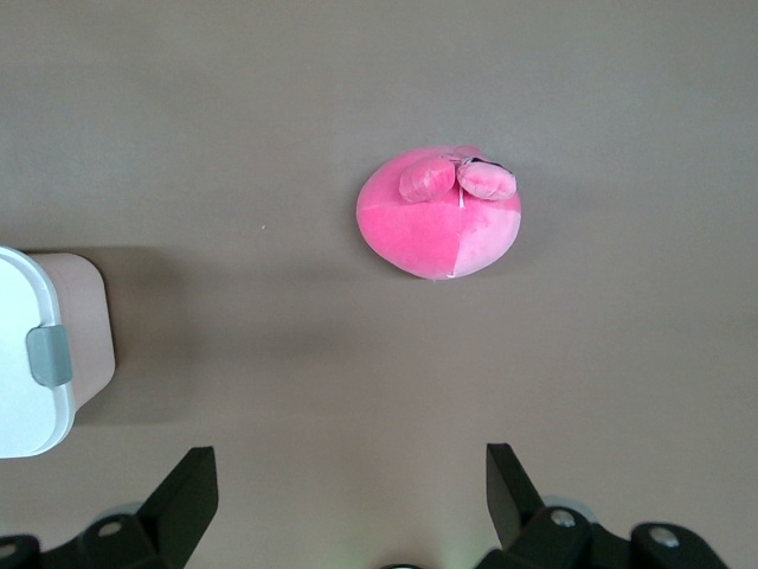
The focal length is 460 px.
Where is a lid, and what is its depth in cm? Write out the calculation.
Position in the image: (38, 408)
Endpoints: (37, 266), (37, 453)
Size in pixels = 453 - 266 = 187 px
True size ≈ 21.0 cm
Depth = focal length · true size / size in pixels = 460 · 21.0 / 187 = 51.7 cm
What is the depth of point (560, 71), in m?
0.56
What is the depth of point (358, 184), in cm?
59.4
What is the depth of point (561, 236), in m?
0.60
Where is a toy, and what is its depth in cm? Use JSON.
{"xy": [438, 212], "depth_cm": 45.0}
